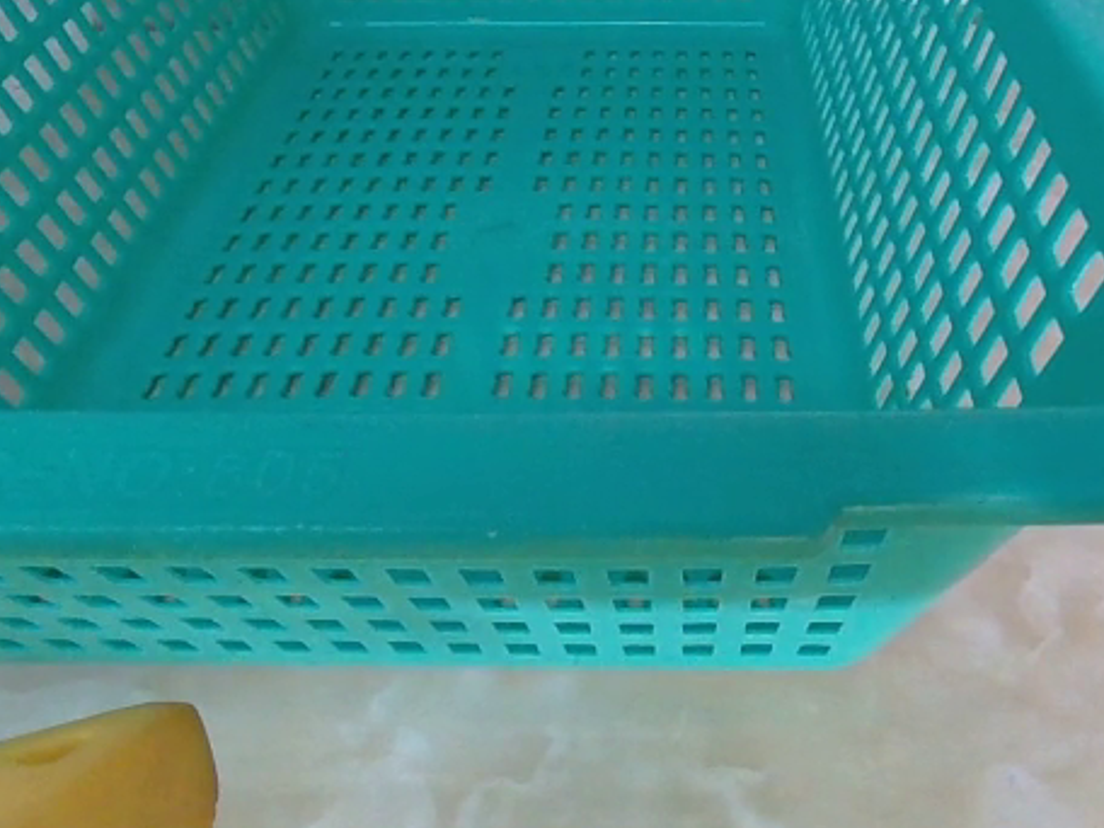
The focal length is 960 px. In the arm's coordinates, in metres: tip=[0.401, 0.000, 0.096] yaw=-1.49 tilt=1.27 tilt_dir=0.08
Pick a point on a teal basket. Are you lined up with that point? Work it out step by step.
Teal basket: at (545, 228)
Going straight down, the gripper lands: below the image
Offset right in the image ≈ -0.040 m
Offset up in the image ≈ 0.202 m
Image right, in the arm's axes = (cos(yaw), sin(yaw)) = (cos(-1.49), sin(-1.49)) = (0.081, -0.997)
Image up, in the arm's axes = (-sin(yaw), cos(yaw)) = (0.997, 0.081)
Move = offset right × image right + offset up × image up = -0.040 × (0.081, -0.997) + 0.202 × (0.997, 0.081) = (0.198, 0.056) m
Goal = tip + move = (0.401, 0.000) + (0.198, 0.056) = (0.599, 0.056) m
Distance to move = √(0.198² + 0.056²) = 0.206 m
Lined up (within 0.02 m)? 0.206 ≥ 0.02, so no
